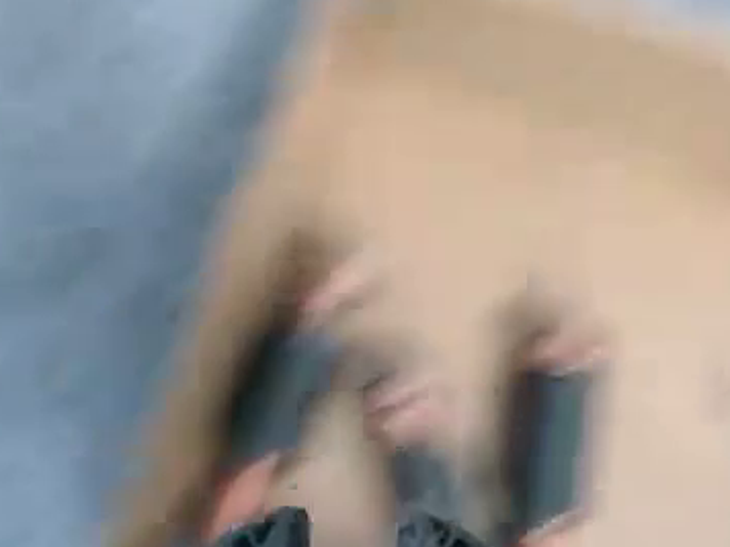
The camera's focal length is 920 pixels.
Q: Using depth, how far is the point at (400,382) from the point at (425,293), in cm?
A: 2.2cm.
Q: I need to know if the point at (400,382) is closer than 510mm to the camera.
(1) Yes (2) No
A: 1
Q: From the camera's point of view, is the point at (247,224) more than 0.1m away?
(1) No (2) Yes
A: 2
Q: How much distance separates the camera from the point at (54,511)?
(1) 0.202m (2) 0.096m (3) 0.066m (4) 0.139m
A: 1
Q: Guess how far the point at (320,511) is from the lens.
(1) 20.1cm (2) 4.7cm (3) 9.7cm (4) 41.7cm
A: 1
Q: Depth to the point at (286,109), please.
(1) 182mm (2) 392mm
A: 1
